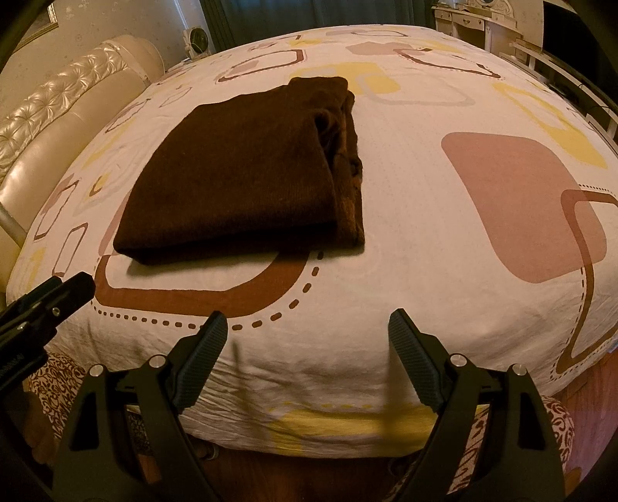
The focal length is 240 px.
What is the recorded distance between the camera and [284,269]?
0.143 metres

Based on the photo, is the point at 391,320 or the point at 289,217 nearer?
the point at 391,320

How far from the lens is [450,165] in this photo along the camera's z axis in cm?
16.7

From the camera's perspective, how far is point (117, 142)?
0.463 meters

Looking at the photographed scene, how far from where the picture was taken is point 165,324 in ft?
0.445

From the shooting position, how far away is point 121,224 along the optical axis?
0.509ft

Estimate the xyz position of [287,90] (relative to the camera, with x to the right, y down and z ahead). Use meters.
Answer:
(-0.023, -0.174, 0.218)

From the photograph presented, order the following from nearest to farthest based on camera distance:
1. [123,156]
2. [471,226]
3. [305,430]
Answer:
[305,430] → [471,226] → [123,156]

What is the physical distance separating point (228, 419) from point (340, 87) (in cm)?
29.2

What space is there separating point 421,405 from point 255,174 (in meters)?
0.162

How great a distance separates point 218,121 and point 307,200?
15.5cm

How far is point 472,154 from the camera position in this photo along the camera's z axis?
0.556 feet

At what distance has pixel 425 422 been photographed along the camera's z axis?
8.4 centimetres

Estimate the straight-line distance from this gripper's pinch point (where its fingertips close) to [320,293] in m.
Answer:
0.013

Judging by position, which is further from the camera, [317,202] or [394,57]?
[394,57]

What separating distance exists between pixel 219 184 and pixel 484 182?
0.205 m

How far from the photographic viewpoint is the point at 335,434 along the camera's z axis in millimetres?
93

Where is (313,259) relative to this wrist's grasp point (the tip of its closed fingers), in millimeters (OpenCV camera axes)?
(2, -30, 14)

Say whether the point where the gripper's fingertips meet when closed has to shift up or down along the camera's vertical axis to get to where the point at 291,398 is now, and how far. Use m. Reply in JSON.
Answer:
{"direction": "down", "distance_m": 0.041}

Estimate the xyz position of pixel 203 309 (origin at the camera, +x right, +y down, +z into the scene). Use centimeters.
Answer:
(-6.7, 3.9, 13.7)

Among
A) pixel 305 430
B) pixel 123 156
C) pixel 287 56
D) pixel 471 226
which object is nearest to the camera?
pixel 305 430

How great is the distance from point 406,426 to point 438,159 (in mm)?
198

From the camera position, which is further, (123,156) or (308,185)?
(123,156)

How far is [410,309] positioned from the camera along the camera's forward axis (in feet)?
0.377

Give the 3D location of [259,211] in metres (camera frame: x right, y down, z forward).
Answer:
(-0.027, -0.021, 0.129)

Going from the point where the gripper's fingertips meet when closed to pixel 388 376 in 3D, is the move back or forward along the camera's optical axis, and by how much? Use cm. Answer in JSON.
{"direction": "back", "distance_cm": 2.9}

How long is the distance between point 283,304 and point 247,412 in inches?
2.62
